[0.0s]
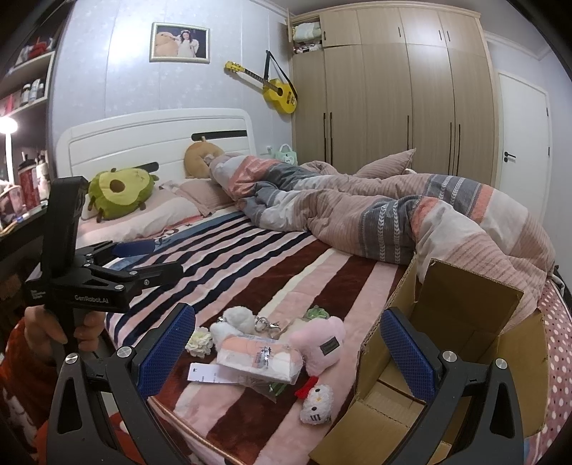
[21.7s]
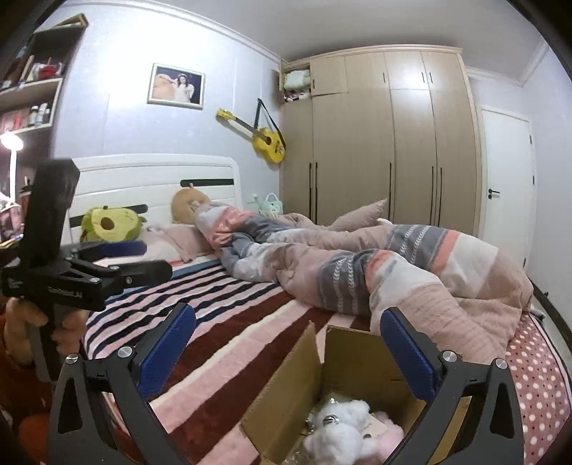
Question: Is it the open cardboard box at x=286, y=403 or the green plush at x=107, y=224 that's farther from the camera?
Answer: the green plush

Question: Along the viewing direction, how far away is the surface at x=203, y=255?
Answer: roughly 113.2cm

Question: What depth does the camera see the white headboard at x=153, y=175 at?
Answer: roughly 120.2cm

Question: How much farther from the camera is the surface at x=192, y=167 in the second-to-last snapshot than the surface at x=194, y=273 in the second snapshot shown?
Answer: 35.7cm

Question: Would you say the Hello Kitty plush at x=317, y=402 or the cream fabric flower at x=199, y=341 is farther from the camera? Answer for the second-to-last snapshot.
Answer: the cream fabric flower

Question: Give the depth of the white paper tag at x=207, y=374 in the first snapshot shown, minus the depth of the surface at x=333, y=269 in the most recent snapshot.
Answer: -28.7cm

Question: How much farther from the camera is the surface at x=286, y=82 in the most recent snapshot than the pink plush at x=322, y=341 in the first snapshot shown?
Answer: 181.0cm

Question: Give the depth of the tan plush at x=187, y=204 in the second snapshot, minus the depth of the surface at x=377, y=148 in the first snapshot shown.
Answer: -46.6cm

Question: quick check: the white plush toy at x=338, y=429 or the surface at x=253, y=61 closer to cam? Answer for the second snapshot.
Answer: the white plush toy at x=338, y=429

